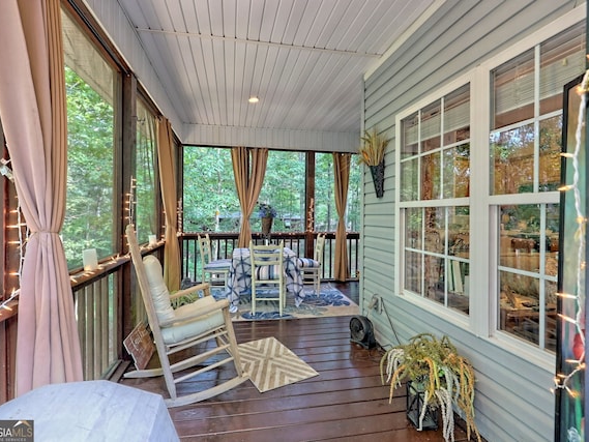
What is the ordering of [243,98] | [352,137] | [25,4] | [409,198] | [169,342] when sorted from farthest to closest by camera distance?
1. [352,137]
2. [243,98]
3. [409,198]
4. [169,342]
5. [25,4]

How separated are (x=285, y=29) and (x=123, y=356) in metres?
3.13

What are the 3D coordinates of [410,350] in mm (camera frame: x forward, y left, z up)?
(1927, -732, -816)

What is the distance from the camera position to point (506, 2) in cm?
165

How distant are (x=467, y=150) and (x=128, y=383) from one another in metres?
2.96

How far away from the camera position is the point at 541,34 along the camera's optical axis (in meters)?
1.44

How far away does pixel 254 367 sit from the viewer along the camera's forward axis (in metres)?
2.61

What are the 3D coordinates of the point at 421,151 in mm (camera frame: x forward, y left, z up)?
(2468, -1030, 560)

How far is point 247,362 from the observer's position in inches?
106

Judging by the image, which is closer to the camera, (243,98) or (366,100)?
(366,100)

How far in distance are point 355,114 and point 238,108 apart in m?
1.87

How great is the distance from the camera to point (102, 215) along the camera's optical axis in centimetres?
239

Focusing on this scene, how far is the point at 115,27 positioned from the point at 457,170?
2.61 metres

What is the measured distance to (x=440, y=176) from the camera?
7.37 ft

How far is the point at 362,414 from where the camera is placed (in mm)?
1995

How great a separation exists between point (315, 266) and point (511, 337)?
3.42 meters

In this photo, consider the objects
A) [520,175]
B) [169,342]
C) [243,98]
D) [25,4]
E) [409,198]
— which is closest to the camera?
[25,4]

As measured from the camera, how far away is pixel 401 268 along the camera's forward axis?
275 cm

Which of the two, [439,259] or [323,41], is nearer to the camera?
[439,259]

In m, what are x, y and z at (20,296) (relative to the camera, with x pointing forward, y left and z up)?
(1.30, 1.14, -0.31)

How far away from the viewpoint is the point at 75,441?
0.74 metres

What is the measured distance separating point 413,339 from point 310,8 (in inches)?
98.8

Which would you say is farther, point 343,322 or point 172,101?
point 172,101
